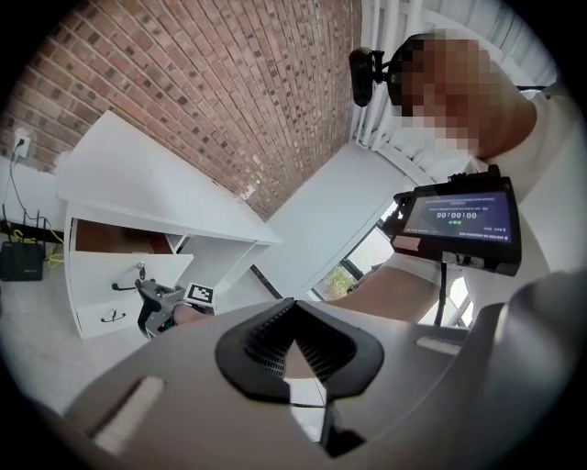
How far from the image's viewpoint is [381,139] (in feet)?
5.382

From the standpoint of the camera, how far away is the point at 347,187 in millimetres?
1903

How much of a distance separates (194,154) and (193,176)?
221 mm

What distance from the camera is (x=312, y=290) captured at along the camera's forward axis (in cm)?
204.2

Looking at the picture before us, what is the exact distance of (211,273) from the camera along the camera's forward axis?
909 millimetres

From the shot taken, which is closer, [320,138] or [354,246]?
[320,138]

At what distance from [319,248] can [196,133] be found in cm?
176.4

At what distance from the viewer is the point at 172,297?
8.15 inches

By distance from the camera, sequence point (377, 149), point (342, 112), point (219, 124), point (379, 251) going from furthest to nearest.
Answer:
point (379, 251) > point (377, 149) > point (342, 112) > point (219, 124)

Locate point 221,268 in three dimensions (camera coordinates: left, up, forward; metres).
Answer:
(0.510, -0.254, 0.896)

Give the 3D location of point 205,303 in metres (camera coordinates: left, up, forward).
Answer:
(0.177, -0.143, 0.234)

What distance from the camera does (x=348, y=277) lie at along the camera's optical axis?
80.64 inches

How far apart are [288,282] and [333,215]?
1.148 meters

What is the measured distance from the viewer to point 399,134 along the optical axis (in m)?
1.453

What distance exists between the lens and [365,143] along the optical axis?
5.516 ft

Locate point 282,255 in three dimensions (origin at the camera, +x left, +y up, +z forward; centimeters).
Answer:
(15.9, -33.3, 197.1)

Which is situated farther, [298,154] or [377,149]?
[377,149]

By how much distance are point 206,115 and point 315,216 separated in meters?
1.654

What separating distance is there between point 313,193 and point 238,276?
4.924ft

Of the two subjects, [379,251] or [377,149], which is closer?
[377,149]

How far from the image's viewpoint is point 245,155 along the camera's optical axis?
3.136ft

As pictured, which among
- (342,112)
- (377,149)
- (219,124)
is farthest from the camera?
(377,149)

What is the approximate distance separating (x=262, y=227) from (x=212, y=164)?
57.7 centimetres
